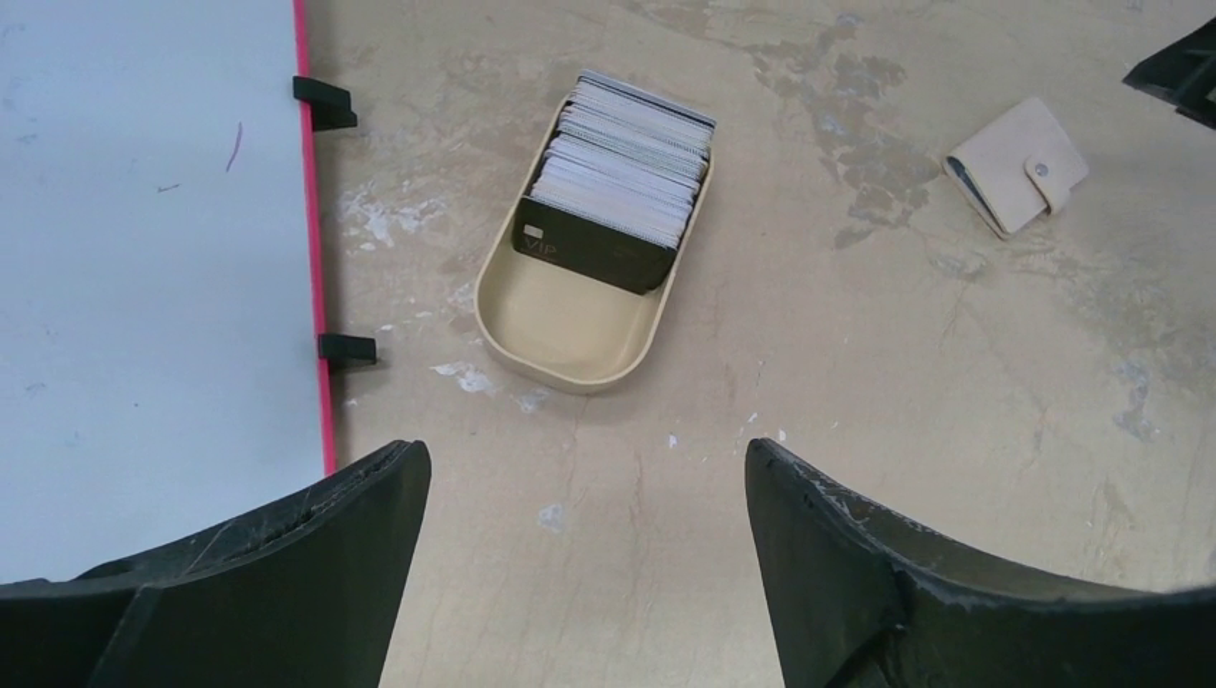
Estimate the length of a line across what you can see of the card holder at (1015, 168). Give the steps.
True size ≈ 8.1 cm
Opposite edges: (987, 127), (1050, 214)
Apparent size = √((1050 - 987)² + (214 - 127)²) = 107 px
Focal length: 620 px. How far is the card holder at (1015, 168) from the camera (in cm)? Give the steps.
Distance = focal length · true size / apparent size = 620 · 8.1 / 107 = 46.9 cm
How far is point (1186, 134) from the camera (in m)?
0.51
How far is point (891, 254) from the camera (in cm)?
43.3
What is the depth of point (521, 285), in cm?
37.8
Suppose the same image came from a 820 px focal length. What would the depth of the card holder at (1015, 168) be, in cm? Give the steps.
Distance = focal length · true size / apparent size = 820 · 8.1 / 107 = 62.1 cm
